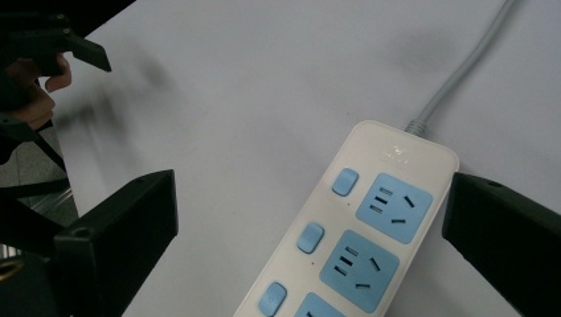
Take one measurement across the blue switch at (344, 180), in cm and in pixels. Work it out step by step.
Real span ≈ 1.9 cm
Edges: (337, 194), (352, 169)
Apparent span = √((352 − 337)² + (194 − 169)²) = 29 px
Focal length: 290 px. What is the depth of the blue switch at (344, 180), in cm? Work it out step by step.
Distance = focal length × real span / apparent span = 290 × 1.9 / 29 = 19.0 cm
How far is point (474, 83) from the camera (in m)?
0.22
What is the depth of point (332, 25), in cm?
29.6
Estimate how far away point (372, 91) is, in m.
0.24
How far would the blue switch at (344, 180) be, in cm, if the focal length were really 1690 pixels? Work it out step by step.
Distance = focal length × real span / apparent span = 1690 × 1.9 / 29 = 110.7 cm
